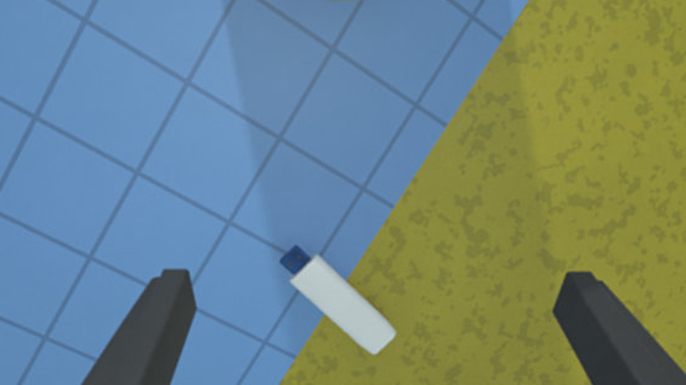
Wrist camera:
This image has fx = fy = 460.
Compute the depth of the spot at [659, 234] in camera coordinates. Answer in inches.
About 6.9 inches.
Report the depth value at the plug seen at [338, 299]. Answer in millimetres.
About 154 millimetres.
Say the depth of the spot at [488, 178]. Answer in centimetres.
About 16.0 centimetres.
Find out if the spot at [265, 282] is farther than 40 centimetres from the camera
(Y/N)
N.
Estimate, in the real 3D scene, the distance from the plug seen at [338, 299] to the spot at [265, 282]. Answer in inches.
About 1.0 inches.
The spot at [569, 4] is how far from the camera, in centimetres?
About 15.1 centimetres.
